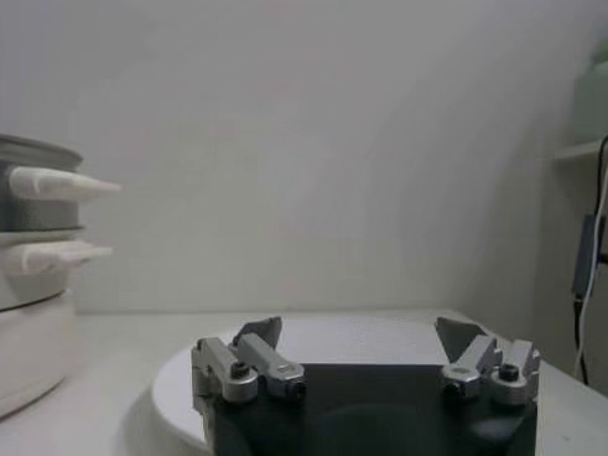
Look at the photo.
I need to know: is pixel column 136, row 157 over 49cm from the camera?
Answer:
yes
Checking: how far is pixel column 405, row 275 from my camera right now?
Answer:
73.5cm
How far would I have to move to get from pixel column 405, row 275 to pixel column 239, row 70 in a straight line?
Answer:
45.8cm
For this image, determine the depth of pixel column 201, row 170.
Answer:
68.1cm
